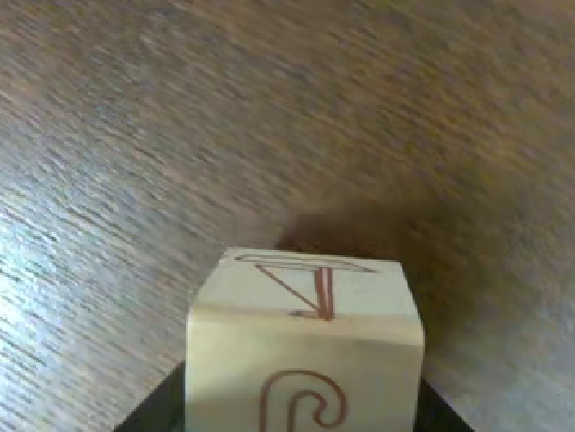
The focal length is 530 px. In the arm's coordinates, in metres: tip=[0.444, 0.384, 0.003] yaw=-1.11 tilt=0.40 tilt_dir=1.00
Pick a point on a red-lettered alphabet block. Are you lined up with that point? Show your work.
Red-lettered alphabet block: at (306, 342)
Where the gripper would land: (291, 387)
Offset right in the picture ≈ 0.008 m
Offset up in the picture ≈ 0.018 m
Picture right, in the arm's axes = (cos(yaw), sin(yaw)) = (cos(-1.11), sin(-1.11)) = (0.445, -0.896)
Picture up, in the arm's axes = (-sin(yaw), cos(yaw)) = (0.896, 0.445)
Move = offset right * picture right + offset up * picture up = 0.008 * (0.445, -0.896) + 0.018 * (0.896, 0.445) = (0.020, 0.001) m
New position = tip + move = (0.444, 0.384) + (0.020, 0.001) = (0.464, 0.385) m
Distance to move = sqrt(0.020^2 + 0.001^2) = 0.02002 m
Lined up (within 0.02 m)? 0.02002 >= 0.02, so no
